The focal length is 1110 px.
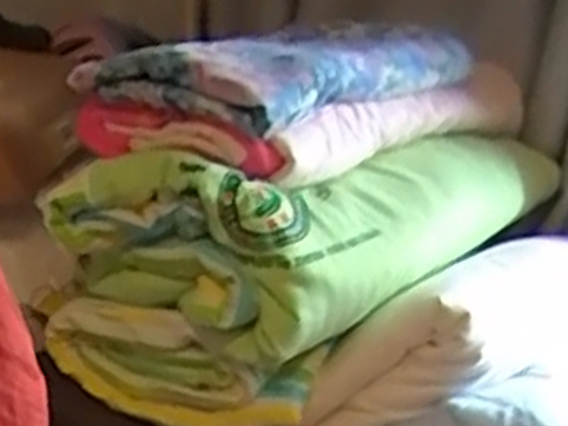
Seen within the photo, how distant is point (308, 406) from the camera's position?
3.482ft

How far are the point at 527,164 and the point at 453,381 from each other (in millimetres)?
417

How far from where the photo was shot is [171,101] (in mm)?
1037

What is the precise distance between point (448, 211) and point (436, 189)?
0.026 m

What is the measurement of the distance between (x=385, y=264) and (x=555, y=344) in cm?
43.2

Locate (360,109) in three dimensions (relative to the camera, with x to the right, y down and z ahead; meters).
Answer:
(0.075, -0.103, 1.112)

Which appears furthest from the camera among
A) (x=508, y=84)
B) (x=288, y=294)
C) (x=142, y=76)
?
(x=508, y=84)

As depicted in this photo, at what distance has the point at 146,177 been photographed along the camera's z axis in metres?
1.001

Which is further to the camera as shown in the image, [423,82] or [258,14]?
[258,14]

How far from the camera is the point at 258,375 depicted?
3.362 ft

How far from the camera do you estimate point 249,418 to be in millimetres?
1035

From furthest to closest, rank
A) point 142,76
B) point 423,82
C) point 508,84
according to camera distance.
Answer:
point 508,84 > point 423,82 > point 142,76

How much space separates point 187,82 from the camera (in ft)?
3.430

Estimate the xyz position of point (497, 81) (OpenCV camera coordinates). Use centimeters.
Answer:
(27.1, -16.9, 144.9)

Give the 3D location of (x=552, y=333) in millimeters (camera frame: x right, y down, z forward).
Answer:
(322, 145, 1369)

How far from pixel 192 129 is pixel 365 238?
0.187 meters

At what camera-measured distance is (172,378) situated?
3.555 feet

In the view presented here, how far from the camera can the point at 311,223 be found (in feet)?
3.244

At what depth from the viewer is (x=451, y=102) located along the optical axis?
4.248ft

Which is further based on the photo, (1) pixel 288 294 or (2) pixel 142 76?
(2) pixel 142 76

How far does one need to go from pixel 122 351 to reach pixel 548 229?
52.8cm

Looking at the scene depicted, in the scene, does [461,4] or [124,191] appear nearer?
[124,191]

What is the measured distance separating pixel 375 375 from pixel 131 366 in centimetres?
24.9
